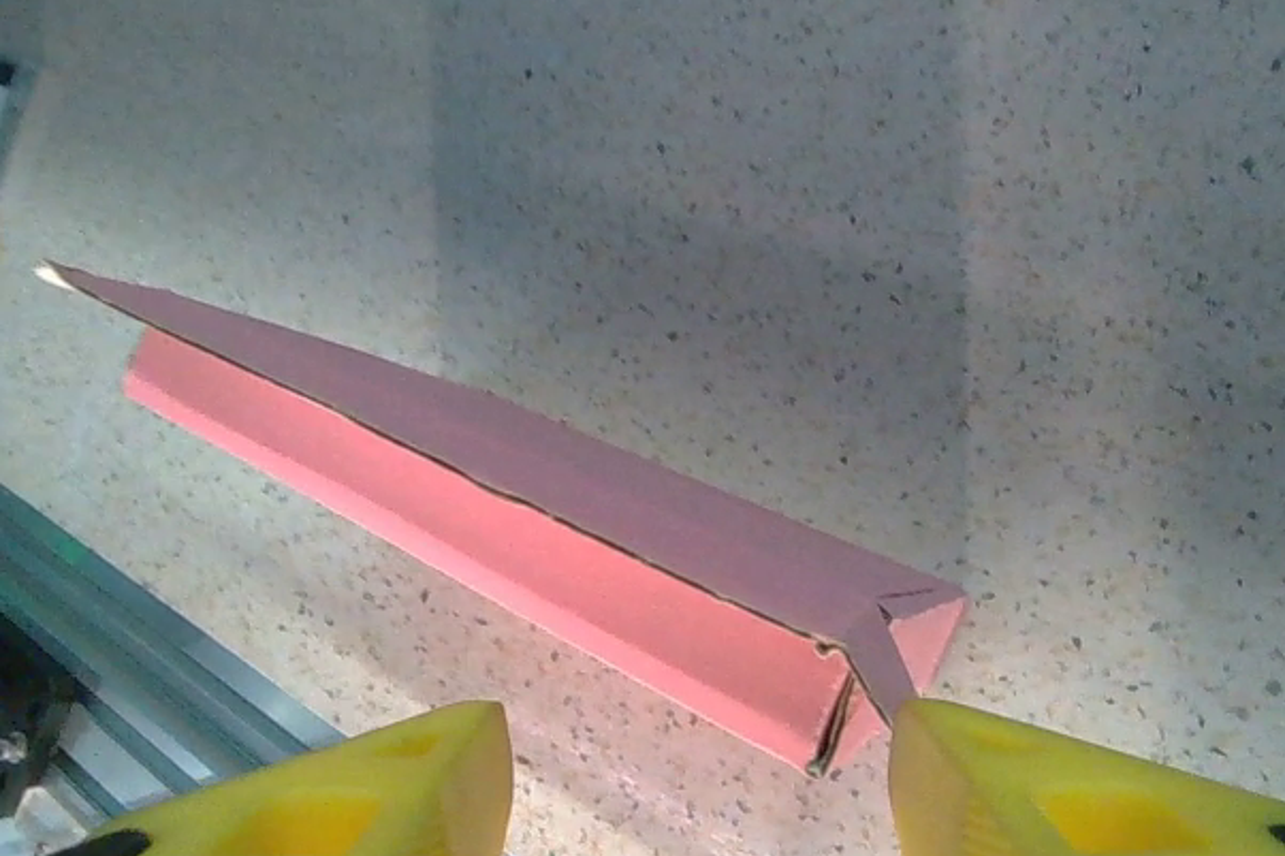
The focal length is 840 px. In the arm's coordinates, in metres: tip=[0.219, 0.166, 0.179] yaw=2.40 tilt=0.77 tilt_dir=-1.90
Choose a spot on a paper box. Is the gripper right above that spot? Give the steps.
Paper box: pixel (771, 673)
Going straight down, the gripper lands at: (792, 708)
Error right in the picture ≈ -0.003 m
Error up in the picture ≈ 0.005 m
Picture right, in the arm's axes = (cos(yaw), sin(yaw)) = (cos(2.40), sin(2.40)) = (-0.737, 0.675)
Picture up, in the arm's axes = (-sin(yaw), cos(yaw)) = (-0.675, -0.737)
Move = error right × picture right + error up × picture up = -0.003 × (-0.737, 0.675) + 0.005 × (-0.675, -0.737) = (-0.001, -0.006) m
New position = tip + move = (0.219, 0.166) + (-0.001, -0.006) = (0.218, 0.160) m
Distance to move = √((-0.001)² + (-0.006)²) = 0.006 m
Lined up (within 0.02 m)? 0.006 < 0.02, so yes
